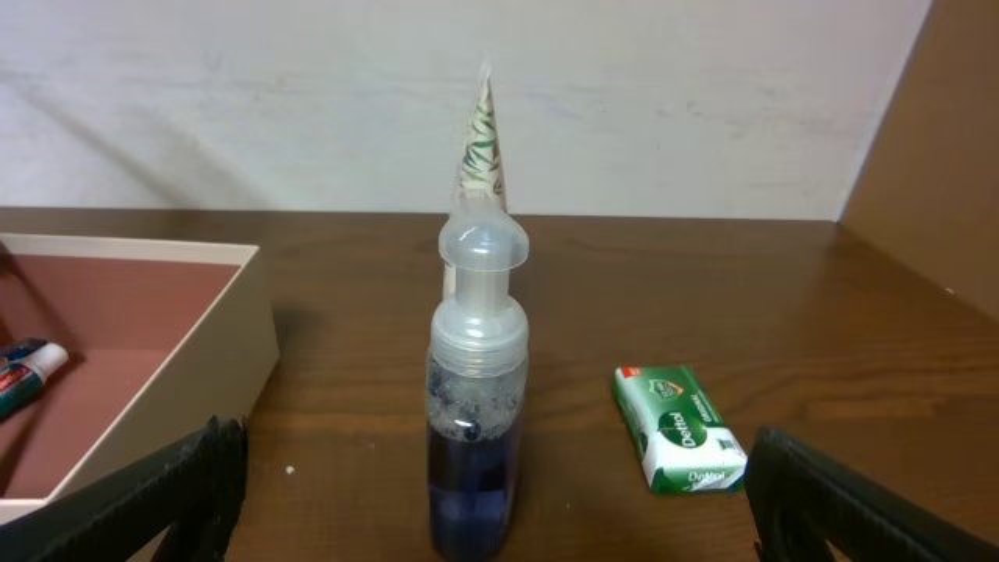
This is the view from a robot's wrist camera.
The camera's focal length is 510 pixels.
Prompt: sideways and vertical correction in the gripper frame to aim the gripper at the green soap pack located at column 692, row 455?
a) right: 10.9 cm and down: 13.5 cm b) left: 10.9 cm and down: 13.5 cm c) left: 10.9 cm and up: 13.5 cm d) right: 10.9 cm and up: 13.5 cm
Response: a

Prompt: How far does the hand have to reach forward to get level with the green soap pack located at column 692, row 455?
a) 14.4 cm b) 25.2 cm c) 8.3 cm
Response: a

